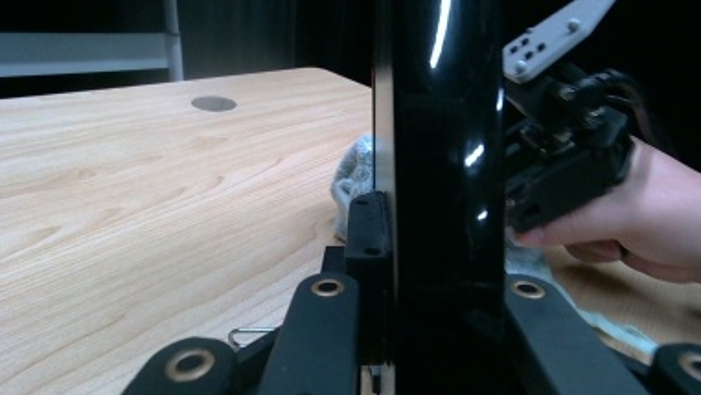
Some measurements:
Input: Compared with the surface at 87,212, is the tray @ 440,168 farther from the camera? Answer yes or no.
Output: no
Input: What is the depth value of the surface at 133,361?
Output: 0.186 metres
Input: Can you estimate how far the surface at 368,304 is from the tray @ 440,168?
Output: 0.035 metres
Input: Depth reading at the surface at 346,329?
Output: 0.065 metres
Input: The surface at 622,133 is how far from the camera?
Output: 0.208 metres
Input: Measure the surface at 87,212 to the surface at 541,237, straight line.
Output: 0.290 metres
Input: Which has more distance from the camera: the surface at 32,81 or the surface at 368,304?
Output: the surface at 32,81
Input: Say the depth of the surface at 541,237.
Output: 0.226 metres
